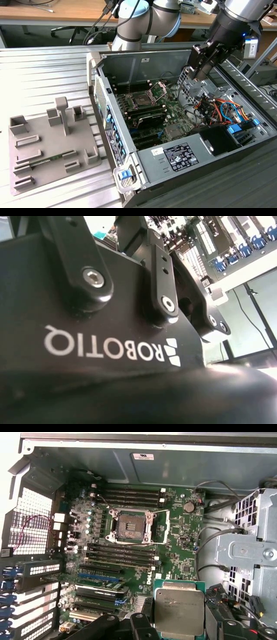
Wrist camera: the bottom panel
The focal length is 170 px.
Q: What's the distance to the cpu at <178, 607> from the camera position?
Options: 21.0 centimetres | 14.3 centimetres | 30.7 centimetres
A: 14.3 centimetres
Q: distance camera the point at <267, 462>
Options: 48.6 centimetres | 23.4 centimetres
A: 23.4 centimetres
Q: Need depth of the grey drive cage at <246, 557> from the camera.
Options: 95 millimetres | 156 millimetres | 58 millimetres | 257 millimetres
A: 257 millimetres
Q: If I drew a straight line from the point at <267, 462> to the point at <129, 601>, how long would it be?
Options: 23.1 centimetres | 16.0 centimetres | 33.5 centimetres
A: 33.5 centimetres
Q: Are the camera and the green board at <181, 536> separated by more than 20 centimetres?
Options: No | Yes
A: Yes
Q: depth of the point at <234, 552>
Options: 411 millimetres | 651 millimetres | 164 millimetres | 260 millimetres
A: 260 millimetres
